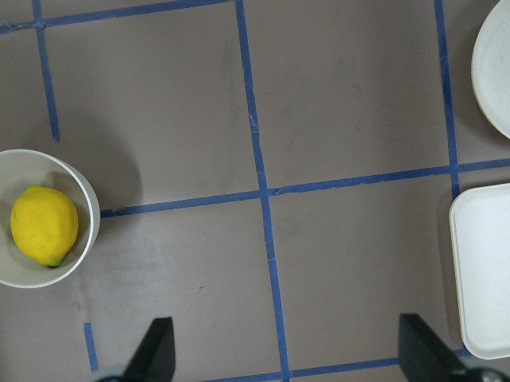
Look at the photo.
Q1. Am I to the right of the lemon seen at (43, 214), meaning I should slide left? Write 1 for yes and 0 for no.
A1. 1

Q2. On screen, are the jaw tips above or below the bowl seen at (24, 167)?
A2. below

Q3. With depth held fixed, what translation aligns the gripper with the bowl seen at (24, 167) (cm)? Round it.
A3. 28 cm to the left and 5 cm up

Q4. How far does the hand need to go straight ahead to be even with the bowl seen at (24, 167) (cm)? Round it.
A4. 28 cm

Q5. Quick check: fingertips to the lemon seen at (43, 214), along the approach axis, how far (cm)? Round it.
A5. 25 cm

